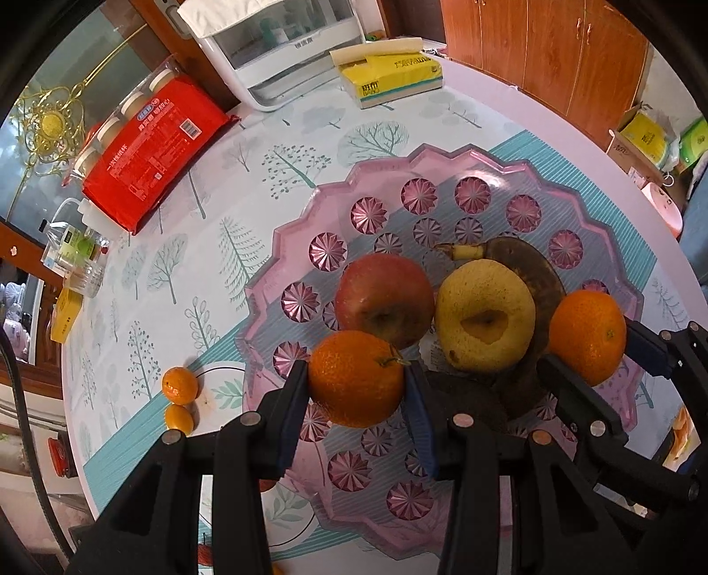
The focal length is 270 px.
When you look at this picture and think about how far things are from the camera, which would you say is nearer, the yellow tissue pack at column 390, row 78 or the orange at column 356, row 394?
The orange.

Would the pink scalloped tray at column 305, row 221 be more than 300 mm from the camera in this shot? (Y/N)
N.

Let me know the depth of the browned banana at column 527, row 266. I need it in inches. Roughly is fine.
6 in.

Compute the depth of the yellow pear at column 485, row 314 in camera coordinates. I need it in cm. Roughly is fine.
14 cm.

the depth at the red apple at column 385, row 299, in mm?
157 mm.

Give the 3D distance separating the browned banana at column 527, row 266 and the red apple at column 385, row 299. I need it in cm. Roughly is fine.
10 cm.

